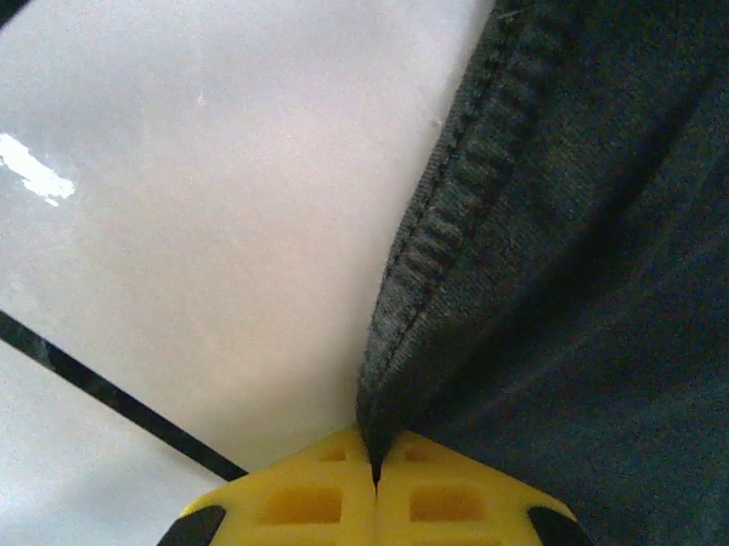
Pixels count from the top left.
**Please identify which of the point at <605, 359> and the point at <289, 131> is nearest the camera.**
The point at <289, 131>.

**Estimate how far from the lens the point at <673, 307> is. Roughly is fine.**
0.09 m.

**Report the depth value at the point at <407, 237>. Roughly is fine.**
0.07 m.

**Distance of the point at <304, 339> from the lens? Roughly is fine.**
0.08 m.

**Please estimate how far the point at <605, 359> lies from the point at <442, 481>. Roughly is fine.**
0.05 m.

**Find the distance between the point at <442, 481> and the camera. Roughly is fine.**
0.07 m.

